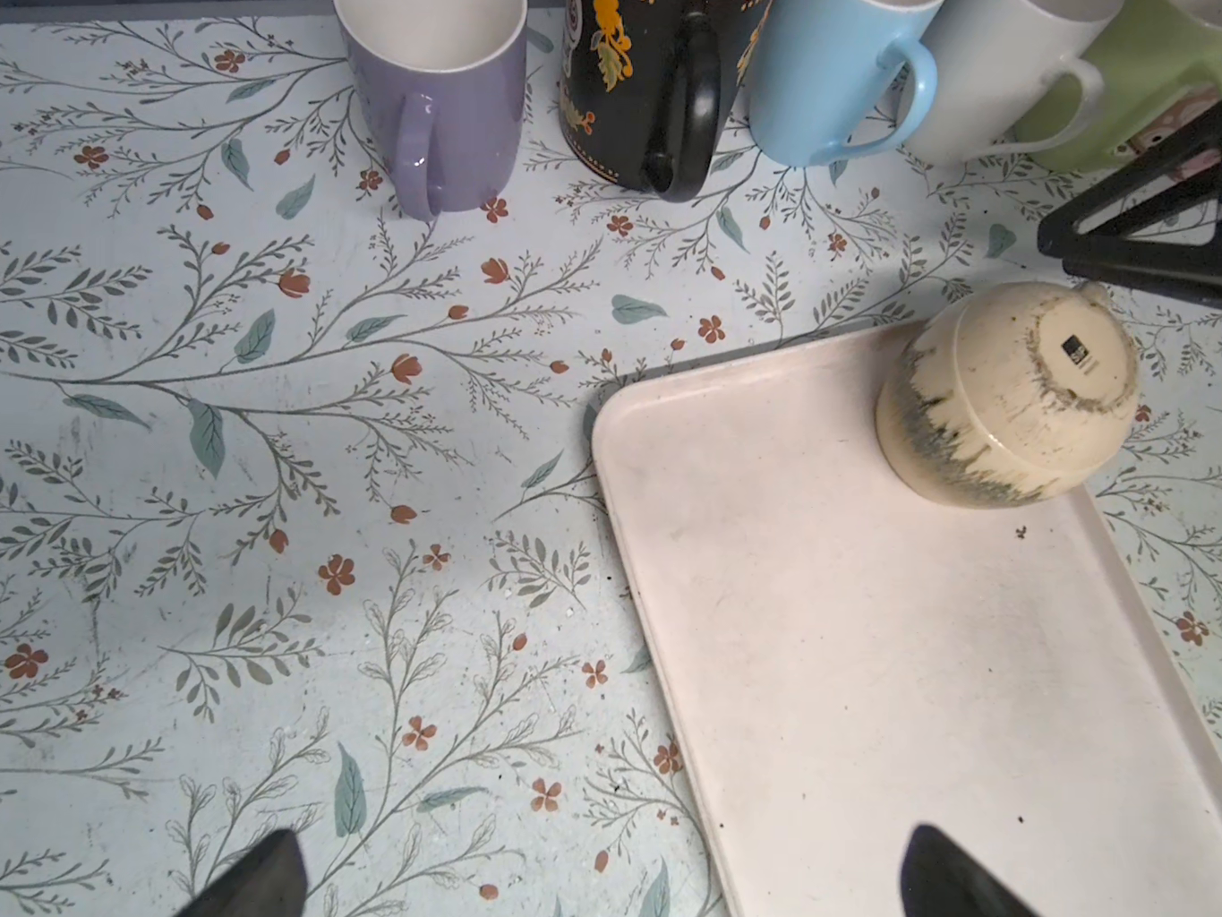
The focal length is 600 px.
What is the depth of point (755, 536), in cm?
31.6
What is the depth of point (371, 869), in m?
0.25
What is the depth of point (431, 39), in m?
0.32
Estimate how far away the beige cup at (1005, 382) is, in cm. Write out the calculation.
Actual size ~ 9.9 cm
Endpoints: (1003, 284), (1009, 505)
Size in pixels = sqrt((1009 - 1003)**2 + (505 - 284)**2) = 221 px
Depth = focal length * actual size / size in pixels = 600 * 9.9 / 221 = 26.9 cm
